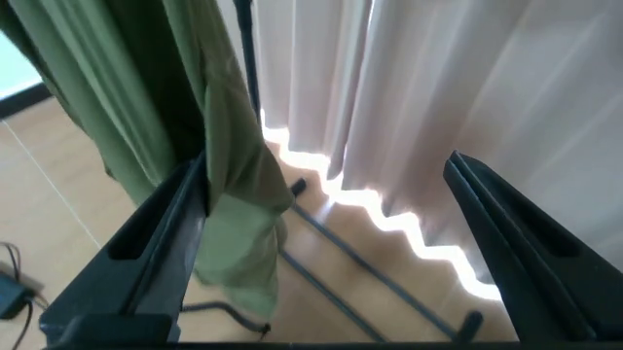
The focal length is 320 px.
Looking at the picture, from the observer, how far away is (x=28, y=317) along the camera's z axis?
34.92 inches

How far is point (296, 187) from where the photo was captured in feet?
3.81

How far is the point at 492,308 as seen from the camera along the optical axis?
96.7cm
